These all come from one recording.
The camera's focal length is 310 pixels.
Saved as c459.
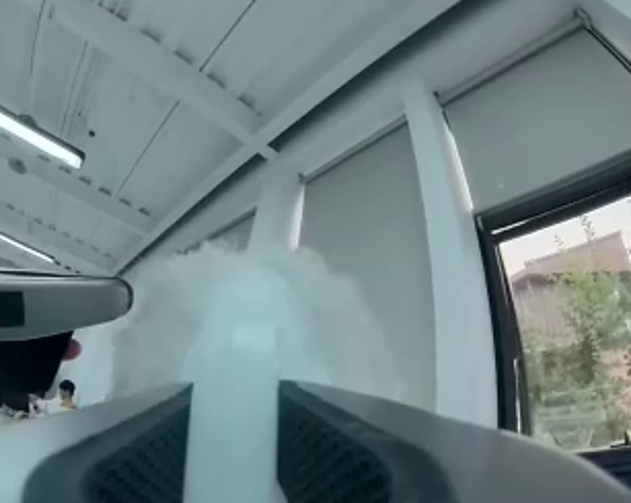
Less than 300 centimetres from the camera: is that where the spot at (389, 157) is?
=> yes
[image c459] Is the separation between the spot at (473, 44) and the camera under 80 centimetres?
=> no
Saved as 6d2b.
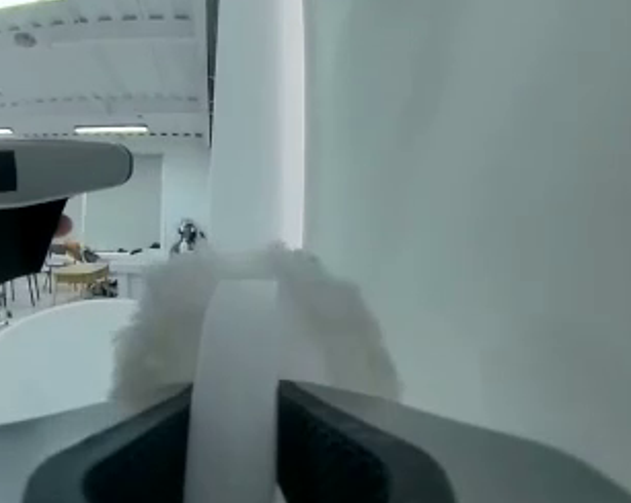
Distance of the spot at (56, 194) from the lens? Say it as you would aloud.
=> eleven centimetres
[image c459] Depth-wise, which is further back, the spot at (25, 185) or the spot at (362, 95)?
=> the spot at (25, 185)
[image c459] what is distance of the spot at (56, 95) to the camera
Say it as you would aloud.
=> one hundred fifty-five centimetres
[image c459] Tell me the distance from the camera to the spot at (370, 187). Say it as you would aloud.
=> one hundred forty centimetres
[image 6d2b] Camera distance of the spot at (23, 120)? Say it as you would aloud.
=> two hundred ninety centimetres
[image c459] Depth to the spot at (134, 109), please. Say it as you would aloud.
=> one hundred seventy-two centimetres
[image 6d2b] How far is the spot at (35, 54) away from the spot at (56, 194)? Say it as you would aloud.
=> three hundred sixty-two centimetres
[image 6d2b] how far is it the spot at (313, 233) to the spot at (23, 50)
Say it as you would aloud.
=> three hundred forty-nine centimetres
